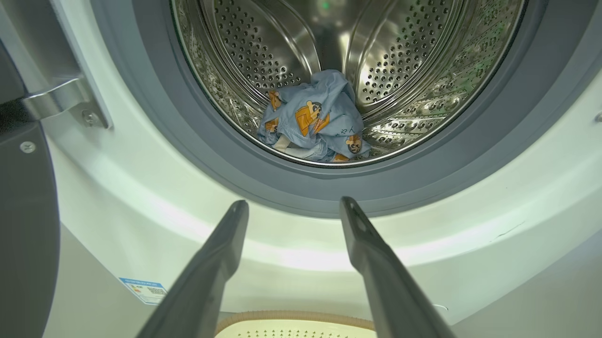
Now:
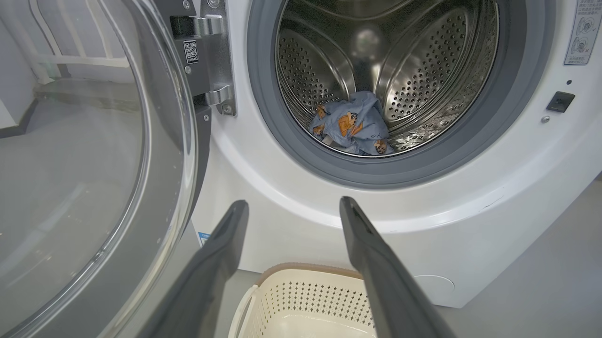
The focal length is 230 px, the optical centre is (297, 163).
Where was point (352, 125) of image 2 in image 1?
[316, 119]
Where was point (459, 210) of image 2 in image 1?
[461, 235]
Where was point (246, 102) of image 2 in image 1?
[120, 104]
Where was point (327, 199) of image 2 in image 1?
[283, 232]
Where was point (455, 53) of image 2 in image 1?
[441, 17]
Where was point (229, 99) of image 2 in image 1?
[87, 102]
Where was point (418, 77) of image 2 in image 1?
[397, 48]
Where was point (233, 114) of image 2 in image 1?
[105, 125]
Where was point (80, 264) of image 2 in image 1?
out of view
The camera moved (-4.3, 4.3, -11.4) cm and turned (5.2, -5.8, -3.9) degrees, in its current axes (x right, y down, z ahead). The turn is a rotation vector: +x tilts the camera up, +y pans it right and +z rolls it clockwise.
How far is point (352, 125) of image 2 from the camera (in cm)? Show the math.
In image 1: (316, 119)
Lens distortion: small
Corrected for the turn = (316, 119) rotated by (-5.2, 5.8, 3.9) degrees = (342, 142)
Parallax in y = 142 − 125 = 17 px
Pixels from centre = 142 − 163 = -21 px
Depth = (focal length × move down − pixels from centre × move ahead) / parallax = (230 × 4.3 − (-21) × (-11.4)) / 17 = (989 − 239.4) / 17 = 749.6 / 17 = 44.1 cm
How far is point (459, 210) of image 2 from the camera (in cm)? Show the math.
In image 1: (461, 235)
Lens distortion: small
Corrected for the turn = (461, 235) rotated by (-5.2, 5.8, 3.9) degrees = (499, 279)
Parallax in y = 279 − 210 = 69 px
Pixels from centre = 279 − 163 = 116 px
Depth = (focal length × move down − pixels from centre × move ahead) / parallax = (230 × 4.3 − 116 × (-11.4)) / 69 = (989 − (-1322.4)) / 69 = 2311.4 / 69 = 33.5 cm
